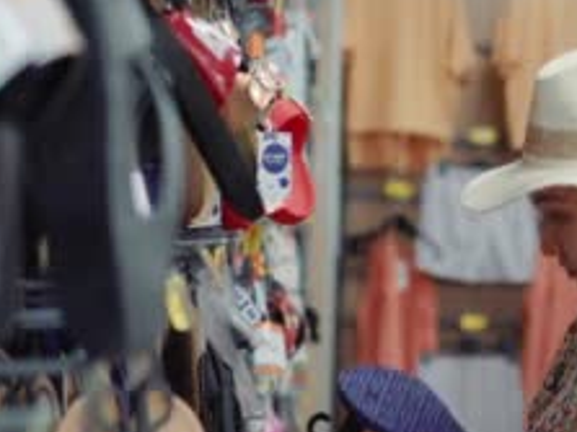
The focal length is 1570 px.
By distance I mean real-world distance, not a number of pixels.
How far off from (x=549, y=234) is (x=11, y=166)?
122cm

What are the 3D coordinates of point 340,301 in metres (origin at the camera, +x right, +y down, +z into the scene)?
(0.21, 0.35, 6.47)

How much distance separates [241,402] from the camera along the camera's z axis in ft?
6.48

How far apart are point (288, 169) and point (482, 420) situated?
438 centimetres

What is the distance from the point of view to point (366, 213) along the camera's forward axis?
21.5ft

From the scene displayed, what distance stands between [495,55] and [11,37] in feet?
18.6

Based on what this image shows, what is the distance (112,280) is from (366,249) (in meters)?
5.62

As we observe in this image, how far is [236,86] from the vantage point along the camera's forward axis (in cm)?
179

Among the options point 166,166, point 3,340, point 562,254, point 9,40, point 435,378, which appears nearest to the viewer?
point 9,40

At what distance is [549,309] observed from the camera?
20.0ft

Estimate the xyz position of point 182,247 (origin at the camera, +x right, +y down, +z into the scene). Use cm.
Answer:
(-12, 4, 180)

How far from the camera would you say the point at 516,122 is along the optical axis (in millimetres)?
6246

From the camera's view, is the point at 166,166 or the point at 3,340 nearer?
the point at 166,166

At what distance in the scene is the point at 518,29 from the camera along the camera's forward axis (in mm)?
6228

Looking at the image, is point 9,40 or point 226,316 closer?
point 9,40

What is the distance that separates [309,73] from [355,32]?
222 cm

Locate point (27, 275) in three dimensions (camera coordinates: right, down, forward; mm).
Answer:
(-208, 48, 1259)

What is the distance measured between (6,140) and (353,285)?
5.80 metres

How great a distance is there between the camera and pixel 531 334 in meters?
6.15

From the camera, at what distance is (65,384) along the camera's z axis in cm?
155

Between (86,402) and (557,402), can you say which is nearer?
(86,402)

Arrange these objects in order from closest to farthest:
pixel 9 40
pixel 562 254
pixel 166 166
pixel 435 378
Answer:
pixel 9 40, pixel 166 166, pixel 562 254, pixel 435 378

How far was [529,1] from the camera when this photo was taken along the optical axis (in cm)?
626
